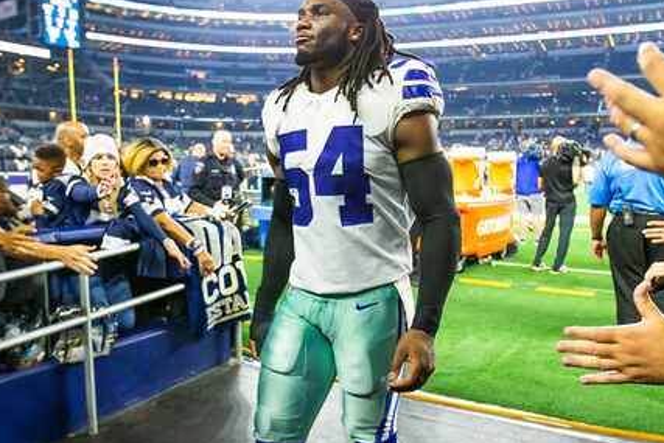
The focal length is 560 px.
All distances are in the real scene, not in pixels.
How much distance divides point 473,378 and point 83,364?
117 inches

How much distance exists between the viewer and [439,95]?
6.82ft

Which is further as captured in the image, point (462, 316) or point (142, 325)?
point (462, 316)

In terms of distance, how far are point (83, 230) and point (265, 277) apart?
2284 millimetres

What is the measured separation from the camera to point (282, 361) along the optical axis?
210 centimetres

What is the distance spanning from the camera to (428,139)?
2047 millimetres

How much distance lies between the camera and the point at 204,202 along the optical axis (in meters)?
8.68

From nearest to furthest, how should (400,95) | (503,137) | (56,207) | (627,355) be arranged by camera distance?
(627,355)
(400,95)
(56,207)
(503,137)

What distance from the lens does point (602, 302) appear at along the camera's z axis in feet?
23.1

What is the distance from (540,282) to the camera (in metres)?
8.15

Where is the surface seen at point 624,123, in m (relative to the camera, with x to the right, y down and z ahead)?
(0.45, -0.15, 0.84)

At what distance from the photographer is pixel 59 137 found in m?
5.72

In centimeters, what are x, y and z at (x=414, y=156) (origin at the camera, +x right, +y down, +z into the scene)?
(31, -24, 205)

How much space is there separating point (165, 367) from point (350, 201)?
9.71 feet

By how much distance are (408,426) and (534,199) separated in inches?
495

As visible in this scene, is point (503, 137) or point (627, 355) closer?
point (627, 355)

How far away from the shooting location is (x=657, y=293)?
4024 mm

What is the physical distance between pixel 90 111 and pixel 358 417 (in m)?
48.4

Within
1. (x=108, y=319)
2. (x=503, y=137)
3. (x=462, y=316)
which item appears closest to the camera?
(x=108, y=319)

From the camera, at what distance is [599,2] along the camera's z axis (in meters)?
46.7

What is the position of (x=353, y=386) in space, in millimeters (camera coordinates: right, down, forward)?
(85, 619, 2075)

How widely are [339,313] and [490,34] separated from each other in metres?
53.7
